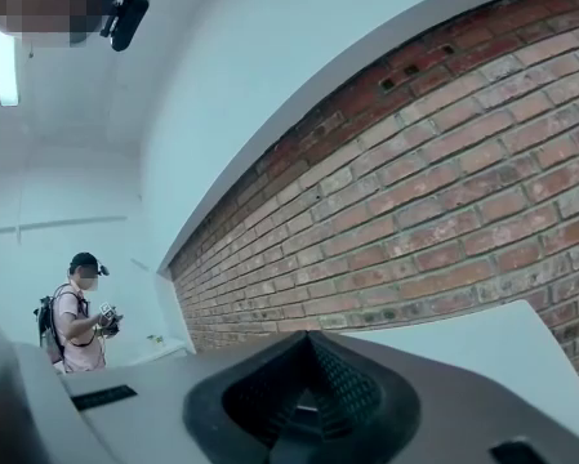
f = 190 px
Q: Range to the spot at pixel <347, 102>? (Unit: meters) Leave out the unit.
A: 0.494
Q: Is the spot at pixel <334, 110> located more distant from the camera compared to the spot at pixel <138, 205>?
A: no
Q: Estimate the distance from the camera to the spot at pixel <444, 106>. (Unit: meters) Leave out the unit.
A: 0.327
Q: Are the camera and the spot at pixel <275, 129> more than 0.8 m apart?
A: no
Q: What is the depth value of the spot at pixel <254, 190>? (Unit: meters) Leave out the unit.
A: 0.804
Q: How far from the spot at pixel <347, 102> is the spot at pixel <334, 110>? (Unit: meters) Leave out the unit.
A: 0.046
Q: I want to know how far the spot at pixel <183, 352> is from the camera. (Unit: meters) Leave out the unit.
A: 1.157
